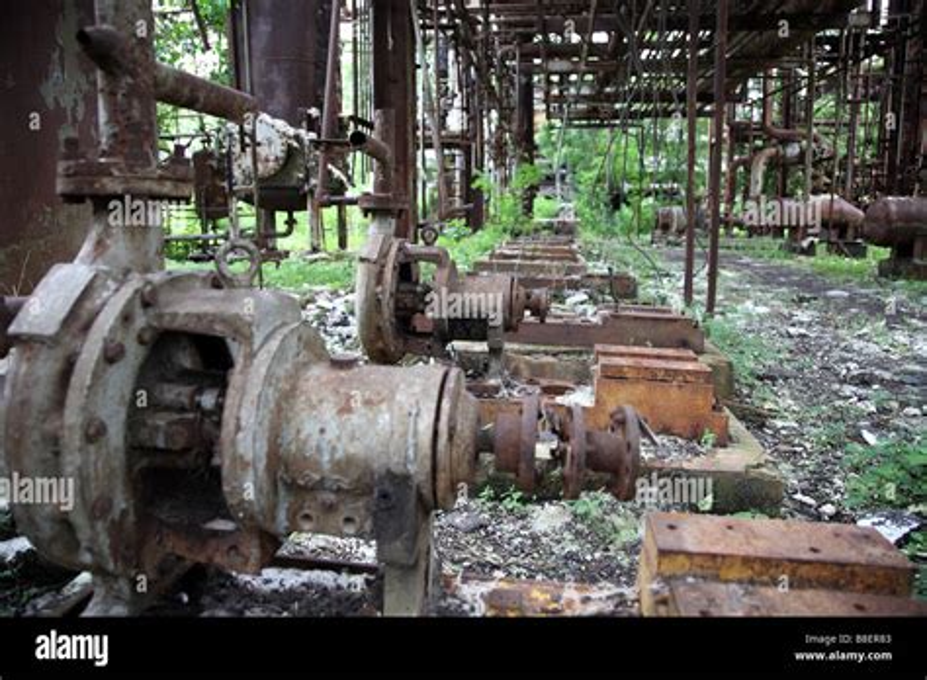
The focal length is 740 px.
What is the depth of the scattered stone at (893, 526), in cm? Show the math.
Opposite edges: (857, 525), (922, 521)
Physical span ≈ 24.9 cm
Span in pixels = √((922 − 857)² + (525 − 521)²) = 65 px
Distance from the camera = focal length × physical span ÷ span in pixels = 740 × 24.9 ÷ 65 = 283.5 cm
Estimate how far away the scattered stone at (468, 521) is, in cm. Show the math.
Opposite edges: (449, 523), (487, 521)
Physical span ≈ 14.2 cm
Span in pixels = √((487 − 449)² + (523 − 521)²) = 38 px
Distance from the camera = focal length × physical span ÷ span in pixels = 740 × 14.2 ÷ 38 = 276.5 cm
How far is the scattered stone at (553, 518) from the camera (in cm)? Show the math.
Opposite edges: (532, 518), (571, 518)
Physical span ≈ 14.6 cm
Span in pixels = 571 − 532 = 39 px
Distance from the camera = focal length × physical span ÷ span in pixels = 740 × 14.6 ÷ 39 = 277.0 cm
